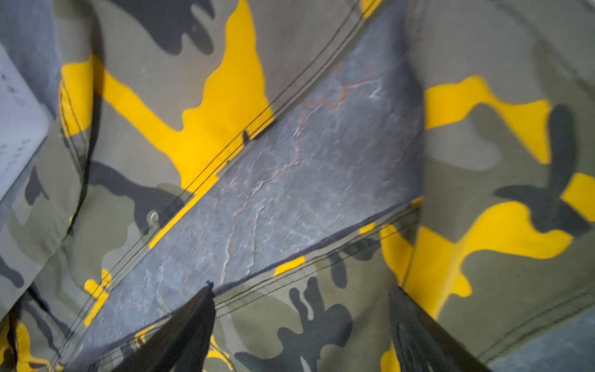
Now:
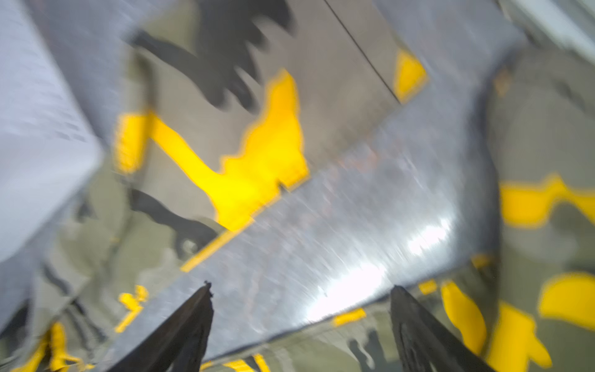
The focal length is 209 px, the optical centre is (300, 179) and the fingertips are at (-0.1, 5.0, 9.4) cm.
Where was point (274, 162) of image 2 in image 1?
[237, 111]
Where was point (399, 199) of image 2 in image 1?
[371, 135]
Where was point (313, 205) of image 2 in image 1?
[282, 155]
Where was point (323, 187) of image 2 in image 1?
[291, 132]
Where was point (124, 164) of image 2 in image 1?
[70, 125]
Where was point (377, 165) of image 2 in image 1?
[347, 100]
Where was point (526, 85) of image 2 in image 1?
out of view
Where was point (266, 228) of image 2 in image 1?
[233, 187]
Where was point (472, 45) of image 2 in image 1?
out of view
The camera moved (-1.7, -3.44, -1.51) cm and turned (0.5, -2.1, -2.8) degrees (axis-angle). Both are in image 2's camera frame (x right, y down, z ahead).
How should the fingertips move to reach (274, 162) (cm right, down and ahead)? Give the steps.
Match in image 1: (237, 111)
Lens distortion: small
With the camera's turn undone = (237, 111) rotated by (-0.5, 2.1, 2.8) degrees = (249, 111)
Disparity in y = 111 - 162 = -51 px
Pixels from centre = 111 - 179 = -68 px
Depth = (focal length * move down - pixels from centre * move ahead) / disparity = (209 * (-3.44) - (-68) * (-1.51)) / (-51) = (-718.96 - 102.68) / (-51) = -821.64 / (-51) = 16.1 cm
Right of the camera = (x - centre x) * depth / focal length = (274 - 300) * 16.1 / 209 = -2.0 cm
Down from the camera = (y - centre y) * depth / focal length = (162 - 179) * 16.1 / 209 = -1.3 cm
Offset = (right, down, depth) - fingertips = (-2.0, -1.3, 16.1) - (-0.1, 5.0, 9.4) = (-1.9, -6.3, 6.7) cm
Between the fingers? no
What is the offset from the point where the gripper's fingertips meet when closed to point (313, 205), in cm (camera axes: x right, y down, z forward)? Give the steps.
Match in image 1: (282, 155)
Lens distortion: small
With the camera's turn undone = (282, 155) rotated by (-0.5, 2.1, 2.8) degrees = (291, 156)
Disparity in y = 156 - 205 = -49 px
Pixels from centre = 156 - 179 = -23 px
Depth = (focal length * move down - pixels from centre * move ahead) / disparity = (209 * (-3.44) - (-23) * (-1.51)) / (-49) = (-718.96 - 34.73) / (-49) = -753.69 / (-49) = 15.4 cm
Right of the camera = (x - centre x) * depth / focal length = (313 - 300) * 15.4 / 209 = 1.0 cm
Down from the camera = (y - centre y) * depth / focal length = (205 - 179) * 15.4 / 209 = 1.9 cm
Offset = (right, down, depth) - fingertips = (1.0, 1.9, 15.4) - (-0.1, 5.0, 9.4) = (1.1, -3.1, 6.0) cm
Between the fingers? no
